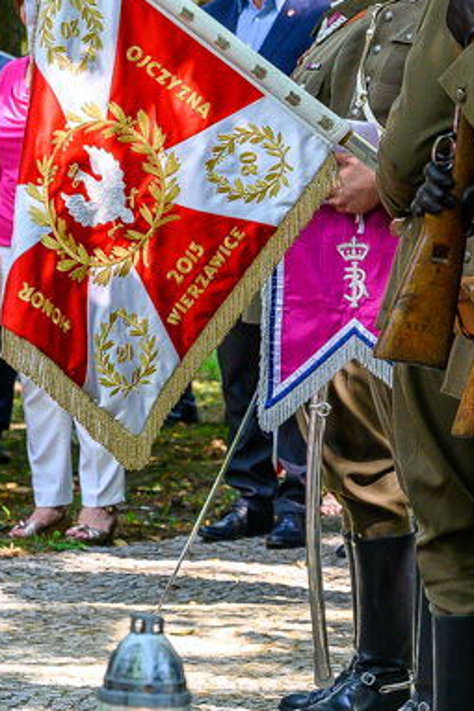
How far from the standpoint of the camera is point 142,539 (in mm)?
20575

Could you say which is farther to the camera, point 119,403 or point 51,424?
point 51,424

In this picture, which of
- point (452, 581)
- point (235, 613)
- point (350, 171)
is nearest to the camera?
point (452, 581)

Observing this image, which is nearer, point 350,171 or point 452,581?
point 452,581

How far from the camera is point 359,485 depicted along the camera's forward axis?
13.8 m

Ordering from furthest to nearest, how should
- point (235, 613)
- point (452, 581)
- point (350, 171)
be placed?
point (235, 613), point (350, 171), point (452, 581)

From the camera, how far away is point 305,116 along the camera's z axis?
12688 mm

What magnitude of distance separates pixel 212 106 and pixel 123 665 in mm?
7178

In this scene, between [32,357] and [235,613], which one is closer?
[32,357]

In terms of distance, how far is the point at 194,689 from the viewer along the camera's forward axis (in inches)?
568

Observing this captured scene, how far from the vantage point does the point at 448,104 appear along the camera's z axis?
10.4 meters

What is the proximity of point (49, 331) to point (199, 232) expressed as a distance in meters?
0.52

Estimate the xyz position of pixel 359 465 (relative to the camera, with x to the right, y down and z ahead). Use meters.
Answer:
(0.38, 0.34, 13.85)

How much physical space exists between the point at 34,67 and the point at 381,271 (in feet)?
4.87

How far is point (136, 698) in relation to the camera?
5.59 meters

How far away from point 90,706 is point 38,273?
5.77 ft

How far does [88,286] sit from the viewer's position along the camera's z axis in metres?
12.7

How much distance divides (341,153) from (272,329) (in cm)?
106

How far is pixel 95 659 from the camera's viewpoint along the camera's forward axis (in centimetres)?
1543

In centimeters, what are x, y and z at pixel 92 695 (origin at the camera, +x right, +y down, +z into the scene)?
(-46, 109, 1428)

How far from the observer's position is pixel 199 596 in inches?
700

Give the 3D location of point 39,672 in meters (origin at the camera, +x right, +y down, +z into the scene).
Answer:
(-0.66, 1.07, 15.05)

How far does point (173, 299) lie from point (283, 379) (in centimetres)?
123
